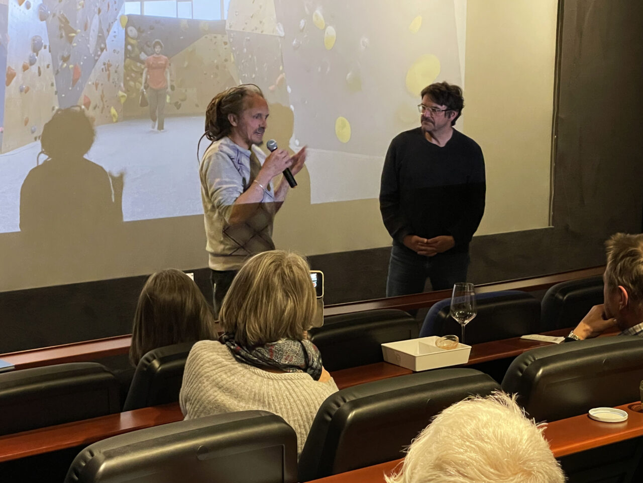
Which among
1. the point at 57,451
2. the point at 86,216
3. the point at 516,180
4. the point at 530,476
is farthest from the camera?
the point at 516,180

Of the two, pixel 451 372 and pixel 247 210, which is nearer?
pixel 451 372

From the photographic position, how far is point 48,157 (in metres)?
3.13

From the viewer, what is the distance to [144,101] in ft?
11.0

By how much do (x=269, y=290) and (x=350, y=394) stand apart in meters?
0.54

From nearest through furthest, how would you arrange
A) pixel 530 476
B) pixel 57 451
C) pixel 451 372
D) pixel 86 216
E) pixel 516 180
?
pixel 530 476 → pixel 451 372 → pixel 57 451 → pixel 86 216 → pixel 516 180

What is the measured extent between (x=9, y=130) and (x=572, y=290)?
2.74 metres

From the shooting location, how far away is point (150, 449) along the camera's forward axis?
1.36 metres

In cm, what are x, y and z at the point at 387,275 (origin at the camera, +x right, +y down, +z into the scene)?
(39, 20, 430)

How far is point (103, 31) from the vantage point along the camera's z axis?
10.5 ft

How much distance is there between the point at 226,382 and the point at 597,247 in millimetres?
3901

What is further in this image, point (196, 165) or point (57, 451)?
point (196, 165)

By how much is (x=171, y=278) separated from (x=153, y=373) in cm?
54

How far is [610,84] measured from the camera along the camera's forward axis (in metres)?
4.99

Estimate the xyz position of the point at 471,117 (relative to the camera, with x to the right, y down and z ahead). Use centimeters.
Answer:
(93, -76, 448)

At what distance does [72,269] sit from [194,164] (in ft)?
2.48

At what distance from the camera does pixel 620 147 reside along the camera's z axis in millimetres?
5105

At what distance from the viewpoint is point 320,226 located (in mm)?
4004

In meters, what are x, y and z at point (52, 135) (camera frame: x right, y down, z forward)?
(-1.17, -0.46, 3.14)

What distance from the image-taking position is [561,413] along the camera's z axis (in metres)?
1.96

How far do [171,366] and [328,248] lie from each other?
5.90 ft

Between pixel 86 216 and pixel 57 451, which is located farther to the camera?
pixel 86 216

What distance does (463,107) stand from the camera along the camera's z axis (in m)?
4.44
